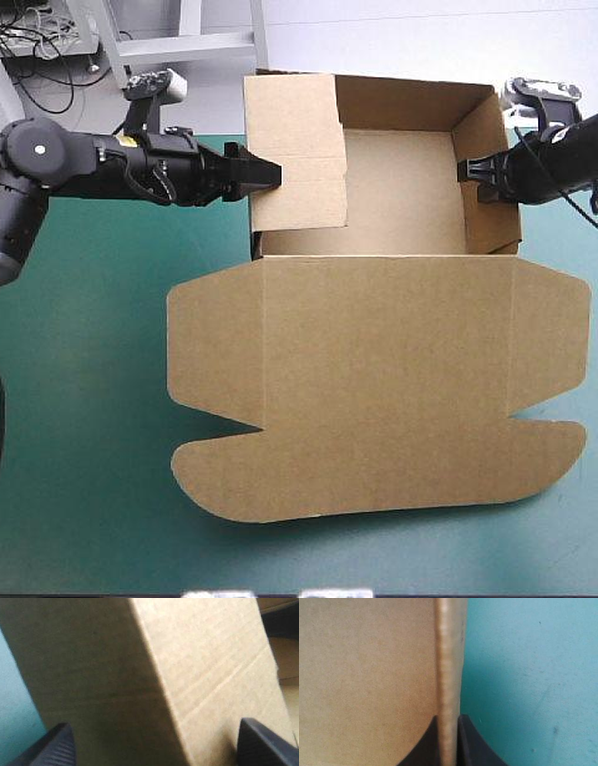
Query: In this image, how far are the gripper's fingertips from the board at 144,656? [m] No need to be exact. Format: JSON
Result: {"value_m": 0.04}
